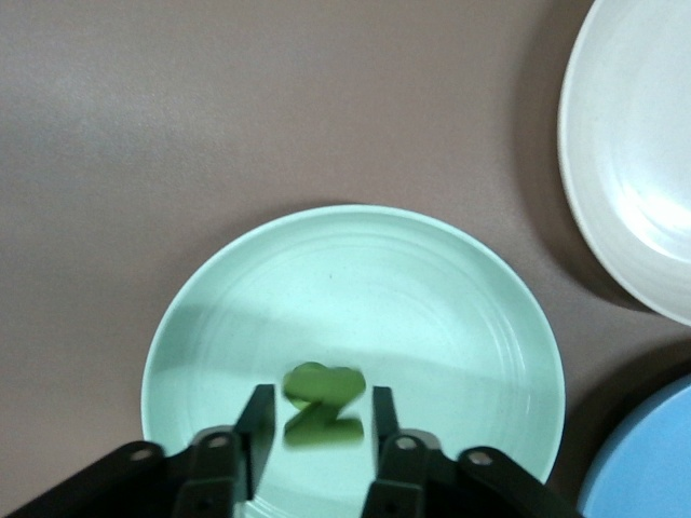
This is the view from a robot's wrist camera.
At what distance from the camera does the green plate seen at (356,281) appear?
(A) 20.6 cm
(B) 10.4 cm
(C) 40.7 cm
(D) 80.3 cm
(A)
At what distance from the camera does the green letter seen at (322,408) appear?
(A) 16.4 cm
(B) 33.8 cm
(A)
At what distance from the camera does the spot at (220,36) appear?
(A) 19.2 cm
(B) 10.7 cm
(A)
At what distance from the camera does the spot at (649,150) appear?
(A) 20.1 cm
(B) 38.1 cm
(A)
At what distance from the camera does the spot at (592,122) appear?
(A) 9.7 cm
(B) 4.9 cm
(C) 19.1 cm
(C)
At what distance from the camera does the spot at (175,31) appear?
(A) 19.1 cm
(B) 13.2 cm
(A)
